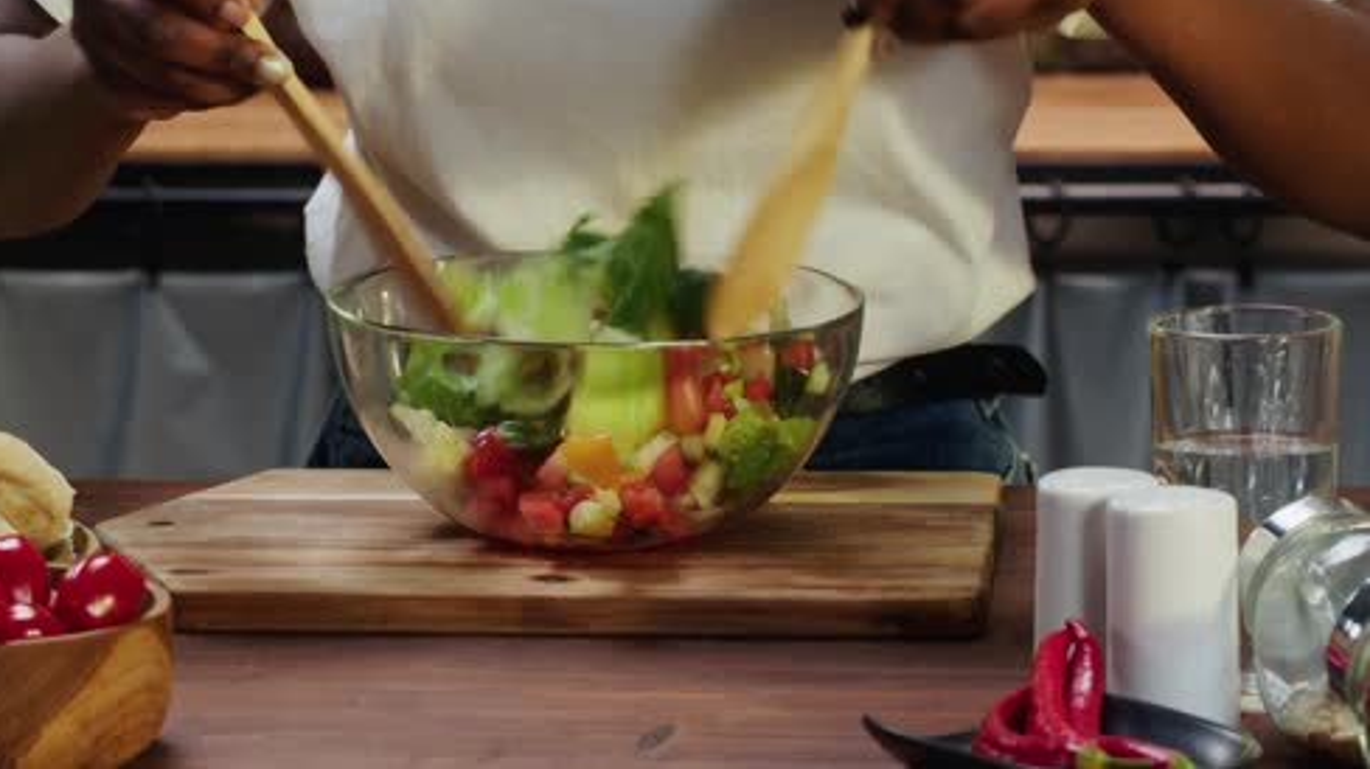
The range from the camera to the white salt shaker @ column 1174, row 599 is 1.53 meters.
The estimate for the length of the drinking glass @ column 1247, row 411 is 0.16 meters.
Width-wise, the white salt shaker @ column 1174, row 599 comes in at 0.05 meters.
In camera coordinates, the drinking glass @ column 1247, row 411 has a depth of 1.68 meters.
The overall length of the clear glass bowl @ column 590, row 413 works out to 0.19 meters.
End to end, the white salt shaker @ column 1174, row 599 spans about 0.08 meters.
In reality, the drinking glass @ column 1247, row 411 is 0.07 meters wide.
